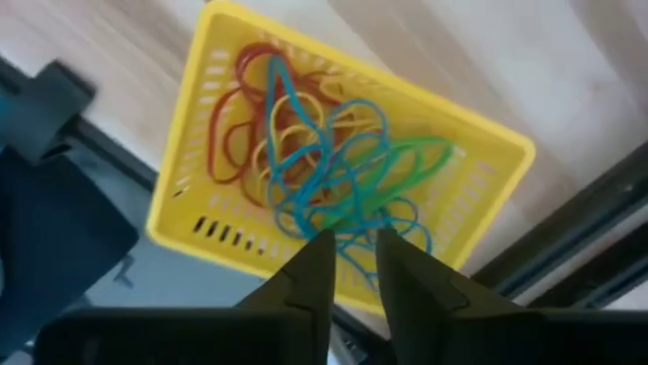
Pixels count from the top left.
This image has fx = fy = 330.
In camera coordinates, the spot at pixel [93, 118] has a depth of 19.2cm.
The camera depth at the bin at [406, 93] is 13.6cm.
Looking through the camera, the spot at pixel [402, 29] is about 17.9cm away.
The distance of the spot at pixel [477, 14] from the bin at [406, 93] is about 8.4cm.
The 3D distance between the spot at pixel [12, 224] and the spot at pixel [93, 118] comes to 49.6cm.
As the crow flies, the spot at pixel [127, 34] to the spot at pixel [628, 73] is 28.5cm.
